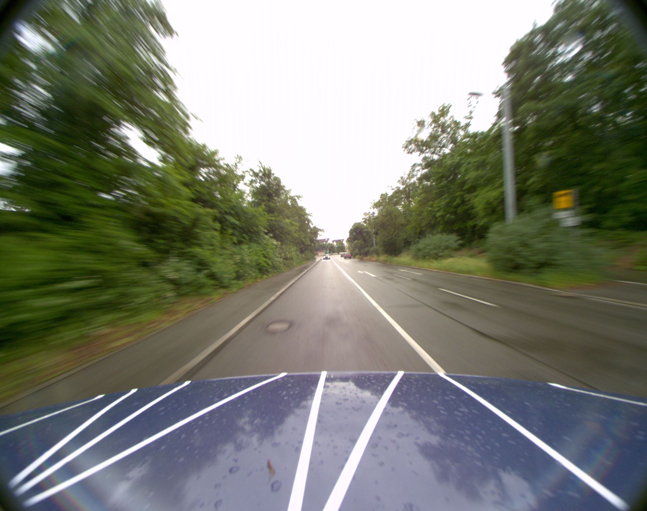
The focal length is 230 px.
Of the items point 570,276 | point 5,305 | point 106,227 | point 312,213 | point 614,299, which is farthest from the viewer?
point 312,213

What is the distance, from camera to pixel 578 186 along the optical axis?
13625 mm

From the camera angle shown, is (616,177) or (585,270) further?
(616,177)

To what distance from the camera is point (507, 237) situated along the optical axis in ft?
31.1

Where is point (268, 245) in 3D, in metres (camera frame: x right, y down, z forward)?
(-3.82, -0.88, 15.43)

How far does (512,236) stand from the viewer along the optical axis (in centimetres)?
931

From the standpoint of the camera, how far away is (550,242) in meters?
8.33

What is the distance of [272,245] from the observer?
18.3 m

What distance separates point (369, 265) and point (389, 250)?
9.07m

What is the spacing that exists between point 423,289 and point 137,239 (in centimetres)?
999

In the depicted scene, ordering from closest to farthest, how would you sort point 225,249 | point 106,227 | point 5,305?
point 5,305 → point 106,227 → point 225,249

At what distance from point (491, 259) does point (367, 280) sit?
5.82 metres

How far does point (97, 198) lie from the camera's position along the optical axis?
569 cm

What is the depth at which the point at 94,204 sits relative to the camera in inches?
208

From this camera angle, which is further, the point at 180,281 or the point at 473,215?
the point at 473,215

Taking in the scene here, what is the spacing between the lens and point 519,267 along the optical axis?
960cm

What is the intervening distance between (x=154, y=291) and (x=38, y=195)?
2943 millimetres

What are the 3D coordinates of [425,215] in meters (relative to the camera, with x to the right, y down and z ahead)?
(14.60, -6.09, 32.97)

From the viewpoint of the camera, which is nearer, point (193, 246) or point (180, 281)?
point (180, 281)

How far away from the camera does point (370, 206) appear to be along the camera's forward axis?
78.1 meters

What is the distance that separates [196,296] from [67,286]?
4050 mm

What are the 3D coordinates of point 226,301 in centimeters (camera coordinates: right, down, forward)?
(-343, 152, 794)

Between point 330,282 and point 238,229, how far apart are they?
6.59m
